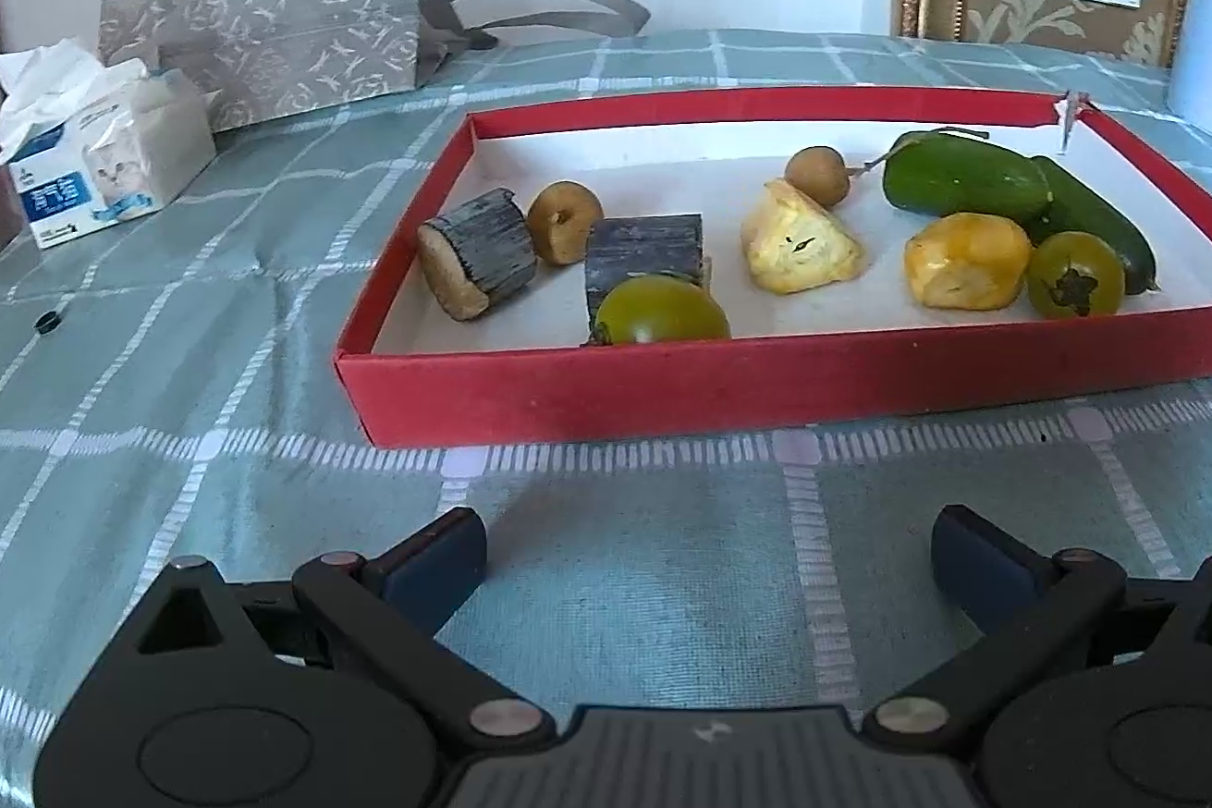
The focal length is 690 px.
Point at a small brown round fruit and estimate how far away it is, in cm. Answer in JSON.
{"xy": [560, 218], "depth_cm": 23.4}
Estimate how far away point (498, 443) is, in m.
0.18
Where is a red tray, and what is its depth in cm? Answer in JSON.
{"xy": [556, 394], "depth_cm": 16.9}
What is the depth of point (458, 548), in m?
0.13
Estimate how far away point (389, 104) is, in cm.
42.4
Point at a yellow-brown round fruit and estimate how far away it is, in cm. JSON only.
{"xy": [1074, 277], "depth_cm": 20.0}
